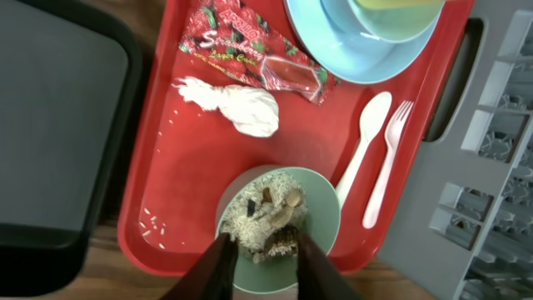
Tell me whether the jaws would still fall short of the white tissue once pushed 30 centimetres along their axis. Reply YES or NO.
Answer: NO.
How far does the hand need to go straight ahead to be even with the pale green bowl @ (x=265, y=277)?
Answer: 10.5 centimetres or so.
Along the tool's pointing axis, how far past the tip is the cup @ (x=395, y=25)?
Answer: 19.2 centimetres or so.
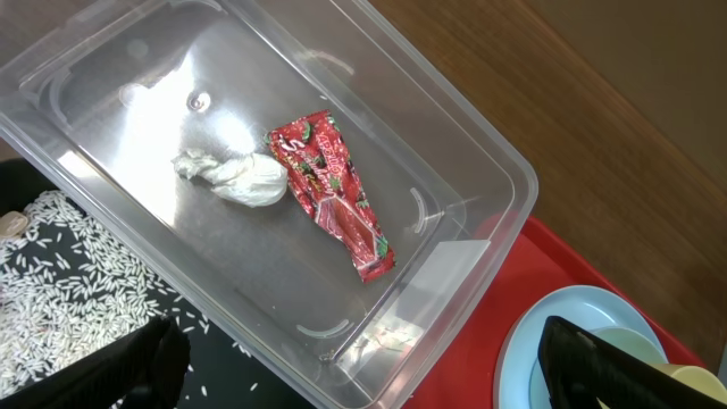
Tell me whether the jaws would still fall short of the white tissue once pushed 40 centimetres along their axis. Reply YES or NO.
Answer: NO.
